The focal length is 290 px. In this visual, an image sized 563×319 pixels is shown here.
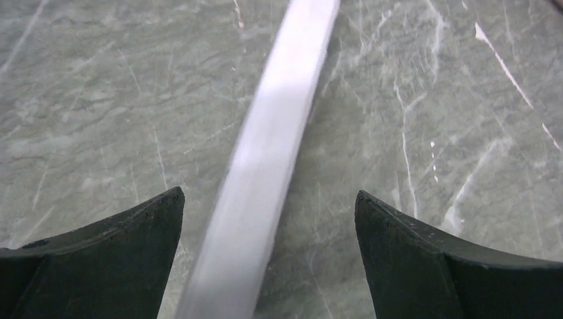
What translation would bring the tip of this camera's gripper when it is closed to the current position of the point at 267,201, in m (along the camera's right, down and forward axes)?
(-0.003, 0.010, 0.044)

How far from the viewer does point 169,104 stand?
0.794 ft

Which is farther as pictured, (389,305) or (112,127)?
(112,127)

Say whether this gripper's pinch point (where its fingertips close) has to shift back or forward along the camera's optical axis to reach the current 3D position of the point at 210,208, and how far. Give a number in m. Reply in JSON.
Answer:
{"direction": "forward", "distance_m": 0.062}

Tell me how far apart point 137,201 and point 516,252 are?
0.915 ft

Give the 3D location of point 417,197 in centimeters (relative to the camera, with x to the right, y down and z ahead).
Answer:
(10.4, 2.7, 21.7)

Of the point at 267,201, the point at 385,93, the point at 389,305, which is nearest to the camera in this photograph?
the point at 389,305

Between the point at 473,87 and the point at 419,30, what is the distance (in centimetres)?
7.5

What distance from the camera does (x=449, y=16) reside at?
28.4cm

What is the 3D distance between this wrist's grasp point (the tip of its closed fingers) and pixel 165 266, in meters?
0.058

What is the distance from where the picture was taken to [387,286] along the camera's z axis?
102mm

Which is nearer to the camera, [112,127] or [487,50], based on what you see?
[112,127]

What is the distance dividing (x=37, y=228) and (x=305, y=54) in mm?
236

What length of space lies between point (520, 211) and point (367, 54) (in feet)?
0.582

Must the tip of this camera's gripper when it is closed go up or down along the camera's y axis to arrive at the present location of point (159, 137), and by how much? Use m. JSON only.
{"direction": "up", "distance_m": 0.037}

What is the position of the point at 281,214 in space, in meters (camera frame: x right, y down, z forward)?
(0.000, 0.039, 0.211)

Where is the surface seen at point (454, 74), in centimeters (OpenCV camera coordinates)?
(15.8, -7.9, 25.8)

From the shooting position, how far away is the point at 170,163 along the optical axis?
0.224 m

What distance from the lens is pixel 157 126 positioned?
0.235 m

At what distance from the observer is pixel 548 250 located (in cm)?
20.5

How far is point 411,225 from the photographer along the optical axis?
0.317 feet

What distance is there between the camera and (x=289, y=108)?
21.0 centimetres

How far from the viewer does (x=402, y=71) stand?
0.259 meters

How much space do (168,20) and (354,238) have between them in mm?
259

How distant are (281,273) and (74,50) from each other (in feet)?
0.880

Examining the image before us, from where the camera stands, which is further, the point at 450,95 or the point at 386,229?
the point at 450,95

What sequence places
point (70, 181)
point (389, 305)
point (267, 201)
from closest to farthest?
1. point (389, 305)
2. point (267, 201)
3. point (70, 181)
